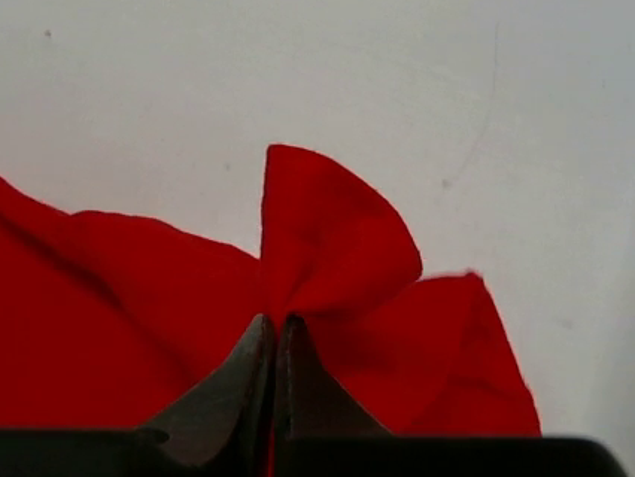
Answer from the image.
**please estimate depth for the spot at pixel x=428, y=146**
Approx. 0.337 m.

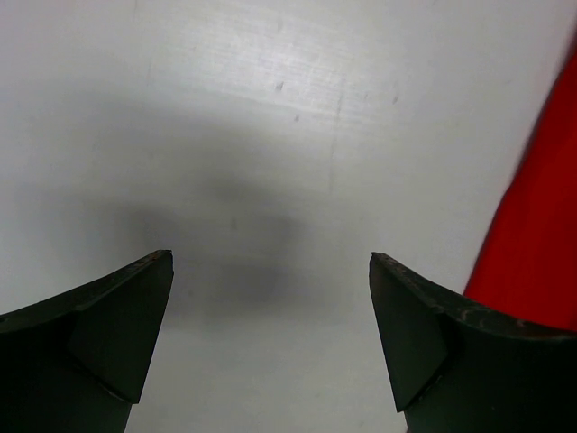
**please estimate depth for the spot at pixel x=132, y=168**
Approx. 0.197 m.

